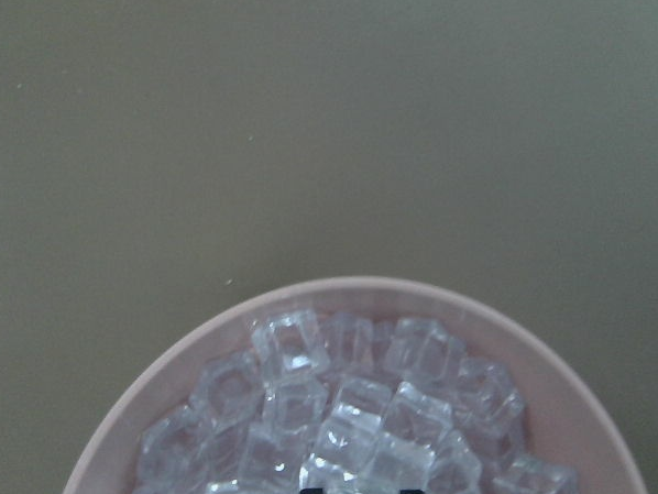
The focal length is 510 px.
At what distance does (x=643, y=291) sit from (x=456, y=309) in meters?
0.137

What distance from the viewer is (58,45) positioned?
0.287 m

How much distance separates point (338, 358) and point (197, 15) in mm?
215

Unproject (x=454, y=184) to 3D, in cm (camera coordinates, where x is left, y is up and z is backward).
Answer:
(-7.0, 3.5, -28.5)

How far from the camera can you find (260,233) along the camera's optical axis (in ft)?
0.897

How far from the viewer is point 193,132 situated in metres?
0.282

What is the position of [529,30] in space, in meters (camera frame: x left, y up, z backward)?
(-0.120, 0.129, -0.305)

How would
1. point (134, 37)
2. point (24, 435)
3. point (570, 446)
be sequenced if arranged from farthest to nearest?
point (134, 37), point (24, 435), point (570, 446)

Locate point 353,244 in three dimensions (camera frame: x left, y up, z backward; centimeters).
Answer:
(-1.3, 0.1, -27.5)

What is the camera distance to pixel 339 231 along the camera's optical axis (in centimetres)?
27.6

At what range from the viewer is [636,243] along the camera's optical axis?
28.5 cm

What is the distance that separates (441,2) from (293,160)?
0.436 ft

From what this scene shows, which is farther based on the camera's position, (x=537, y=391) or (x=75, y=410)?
(x=75, y=410)

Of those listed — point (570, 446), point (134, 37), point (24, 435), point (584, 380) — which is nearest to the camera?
point (570, 446)

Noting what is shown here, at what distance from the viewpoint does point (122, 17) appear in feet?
0.958

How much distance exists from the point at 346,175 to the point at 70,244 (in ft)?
0.492

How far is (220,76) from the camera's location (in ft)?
0.947

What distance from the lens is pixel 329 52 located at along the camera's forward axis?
29.5 centimetres

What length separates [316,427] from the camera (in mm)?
198

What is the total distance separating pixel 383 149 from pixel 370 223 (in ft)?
0.144

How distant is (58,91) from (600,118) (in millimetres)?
308

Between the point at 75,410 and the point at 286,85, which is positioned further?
the point at 286,85

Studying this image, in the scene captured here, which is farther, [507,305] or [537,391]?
[507,305]
